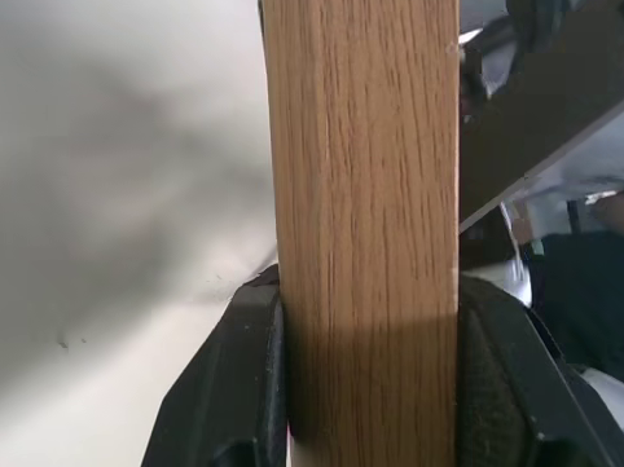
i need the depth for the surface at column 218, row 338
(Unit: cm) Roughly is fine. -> roughly 7 centimeters
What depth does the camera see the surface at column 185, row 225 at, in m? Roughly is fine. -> roughly 0.29 meters
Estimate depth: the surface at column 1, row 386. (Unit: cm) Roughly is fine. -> roughly 18 centimeters
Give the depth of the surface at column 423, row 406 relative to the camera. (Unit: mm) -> roughly 78 millimeters
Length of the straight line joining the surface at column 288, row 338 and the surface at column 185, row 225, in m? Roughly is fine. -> roughly 0.21 meters
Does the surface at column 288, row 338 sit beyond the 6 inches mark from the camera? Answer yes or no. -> no
